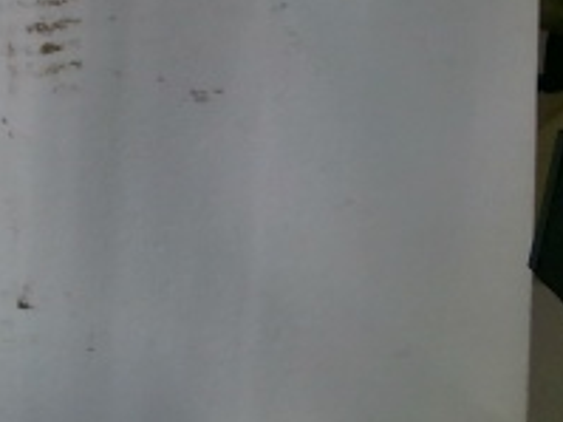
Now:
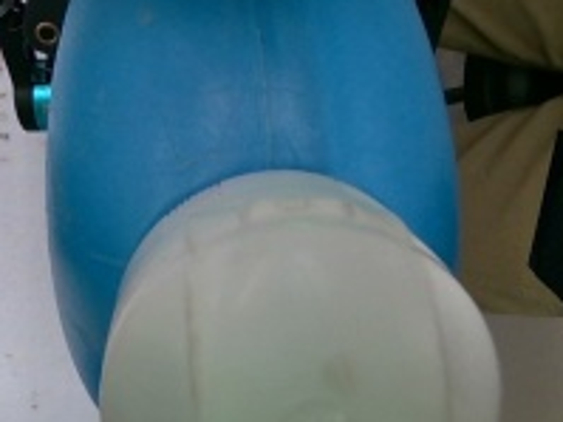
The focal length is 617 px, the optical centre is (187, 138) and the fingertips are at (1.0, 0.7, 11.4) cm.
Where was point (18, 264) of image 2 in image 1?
[82, 199]
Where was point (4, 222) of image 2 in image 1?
[70, 154]
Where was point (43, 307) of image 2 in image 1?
[105, 246]
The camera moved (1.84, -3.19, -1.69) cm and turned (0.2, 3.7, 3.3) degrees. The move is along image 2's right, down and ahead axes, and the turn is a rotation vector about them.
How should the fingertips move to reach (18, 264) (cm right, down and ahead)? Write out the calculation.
Match in image 1: (82, 199)
Lens distortion: small
Without the rotation = (82, 199) rotated by (-0.2, -3.7, -3.3) degrees = (44, 209)
Parallax in y = 209 - 264 = -55 px
Pixels from centre = 209 - 138 = 71 px
Depth = (focal length × move down - pixels from centre × move ahead) / parallax = (617 × (-3.19) - 71 × (-1.69)) / (-55) = (-1968.23 - (-119.99)) / (-55) = -1848.24 / (-55) = 33.6 cm
Right of the camera = (x - centre x) × depth / focal length = (18 - 187) × 33.6 / 617 = -9.2 cm
Down from the camera = (y - centre y) × depth / focal length = (264 - 138) × 33.6 / 617 = 6.9 cm
Offset = (right, down, depth) - fingertips = (-9.2, 6.9, 33.6) - (1.0, 0.7, 11.4) = (-10.2, 6.2, 22.2) cm
Would closing now pinch that exact spot? no
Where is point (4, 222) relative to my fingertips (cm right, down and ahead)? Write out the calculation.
Match in image 1: (70, 154)
Lens distortion: small
Without the rotation = (70, 154) rotated by (-0.2, -3.7, -3.3) degrees = (29, 164)
Parallax in y = 164 - 222 = -58 px
Pixels from centre = 164 - 138 = 26 px
Depth = (focal length × move down - pixels from centre × move ahead) / parallax = (617 × (-3.19) - 26 × (-1.69)) / (-58) = (-1968.23 - (-43.94)) / (-58) = -1924.29 / (-58) = 33.2 cm
Right of the camera = (x - centre x) × depth / focal length = (4 - 187) × 33.2 / 617 = -9.8 cm
Down from the camera = (y - centre y) × depth / focal length = (222 - 138) × 33.2 / 617 = 4.5 cm
Offset = (right, down, depth) - fingertips = (-9.8, 4.5, 33.2) - (1.0, 0.7, 11.4) = (-10.8, 3.8, 21.8) cm
Would closing now pinch that exact spot? no
